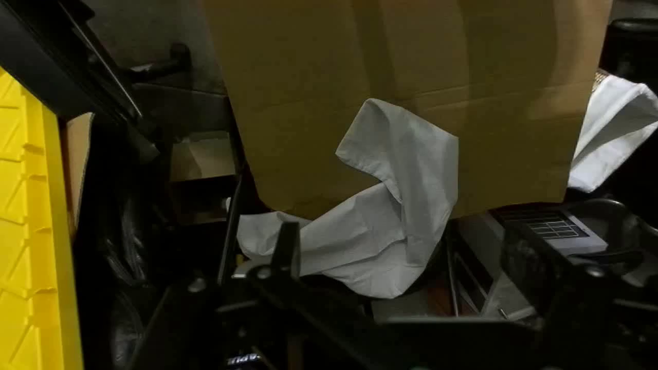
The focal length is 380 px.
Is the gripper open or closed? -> It appears to be open.
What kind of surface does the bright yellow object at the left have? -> Raised, ridged pattern
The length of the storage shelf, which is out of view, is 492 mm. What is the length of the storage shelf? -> 492 mm
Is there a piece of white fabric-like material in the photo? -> Yes, a piece of white fabric-like material is visible.
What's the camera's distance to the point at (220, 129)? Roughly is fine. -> ~130 centimetres
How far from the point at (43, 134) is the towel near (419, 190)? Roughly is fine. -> ~59 centimetres
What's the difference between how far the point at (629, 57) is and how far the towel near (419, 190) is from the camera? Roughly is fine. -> ~31 centimetres
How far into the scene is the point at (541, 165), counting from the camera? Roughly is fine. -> ~69 centimetres
